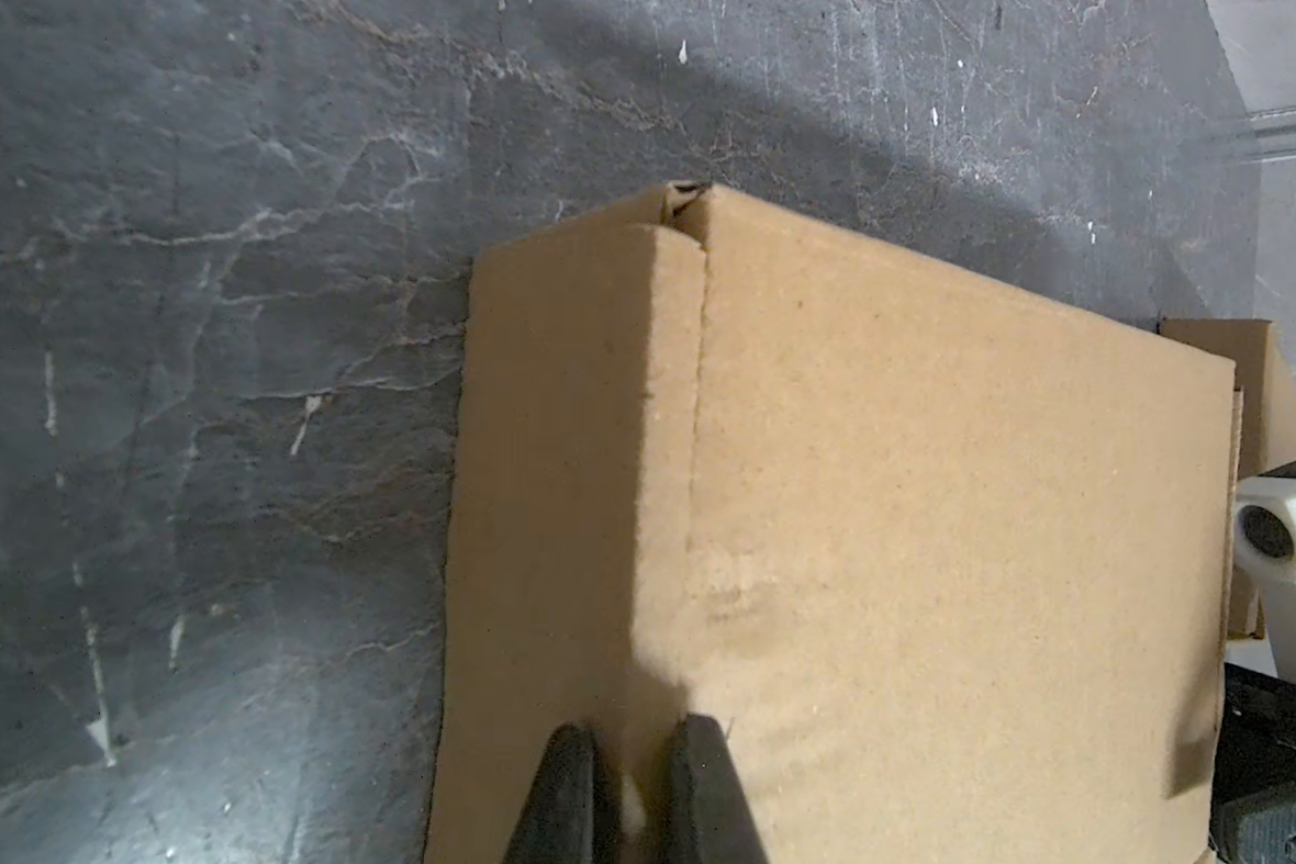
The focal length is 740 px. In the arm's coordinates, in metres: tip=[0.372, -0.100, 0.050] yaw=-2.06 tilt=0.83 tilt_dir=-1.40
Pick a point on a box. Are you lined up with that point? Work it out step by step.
Box: pixel (844, 493)
Going straight down, the gripper lands at: (519, 706)
Offset right in the image ≈ 0.046 m
Offset up in the image ≈ 0.029 m
Image right, in the arm's axes = (cos(yaw), sin(yaw)) = (cos(-2.06), sin(-2.06)) = (-0.470, -0.883)
Image up, in the arm's axes = (-sin(yaw), cos(yaw)) = (0.883, -0.470)
Move = offset right × image right + offset up × image up = 0.046 × (-0.470, -0.883) + 0.029 × (0.883, -0.470) = (0.004, -0.054) m
Goal = tip + move = (0.372, -0.100) + (0.004, -0.054) = (0.376, -0.154) m
Distance to move = √(0.004² + (-0.054)²) = 0.054 m
Lined up (within 0.02 m)? 0.054 ≥ 0.02, so no
